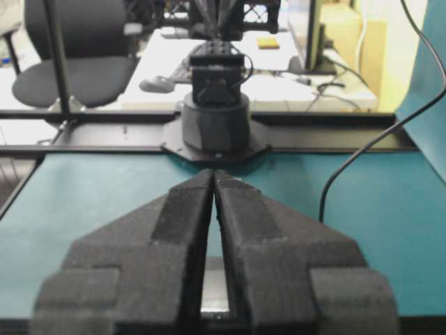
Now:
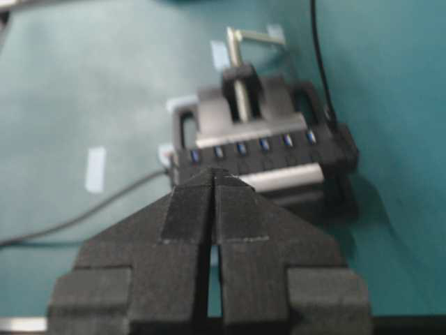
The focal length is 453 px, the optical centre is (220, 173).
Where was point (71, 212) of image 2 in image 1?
out of view
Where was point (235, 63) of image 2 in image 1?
hidden
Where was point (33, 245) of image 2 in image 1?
out of view
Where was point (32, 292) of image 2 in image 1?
out of view
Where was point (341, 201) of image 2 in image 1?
out of view
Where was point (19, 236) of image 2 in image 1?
out of view
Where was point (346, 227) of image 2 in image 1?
out of view
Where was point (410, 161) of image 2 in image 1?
out of view
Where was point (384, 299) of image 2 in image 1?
out of view
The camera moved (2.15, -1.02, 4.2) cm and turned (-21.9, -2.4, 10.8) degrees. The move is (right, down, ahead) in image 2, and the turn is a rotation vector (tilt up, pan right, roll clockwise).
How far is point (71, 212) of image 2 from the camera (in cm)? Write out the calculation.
In image 1: out of view, so can't triangulate
Depth by eye ≈ 45.6 cm
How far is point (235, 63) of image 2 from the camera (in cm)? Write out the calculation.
In image 1: hidden, so can't triangulate
Depth by eye ≈ 50.6 cm
